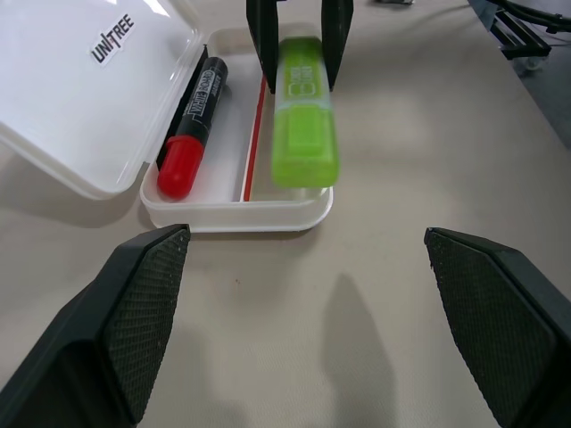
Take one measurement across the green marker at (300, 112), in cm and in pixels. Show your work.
Real size ~ 2.2 cm
Edge pixels: (275, 112), (332, 112)
Size in the image = 332 - 275 = 57 px
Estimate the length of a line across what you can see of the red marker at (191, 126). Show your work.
Real size ~ 1.5 cm
Edge pixels: (180, 123), (209, 132)
Size in the image = sqrt((209 - 180)**2 + (132 - 123)**2) = 30 px
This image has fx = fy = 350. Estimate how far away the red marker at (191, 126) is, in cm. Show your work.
Distance = focal length * real size / size in the image = 350 * 1.5 / 30 = 17.5 cm
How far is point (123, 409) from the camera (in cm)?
6.4
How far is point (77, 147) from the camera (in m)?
0.14
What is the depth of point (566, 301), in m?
0.06
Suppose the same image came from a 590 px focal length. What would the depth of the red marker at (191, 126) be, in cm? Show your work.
Distance = focal length * real size / size in the image = 590 * 1.5 / 30 = 29.5 cm
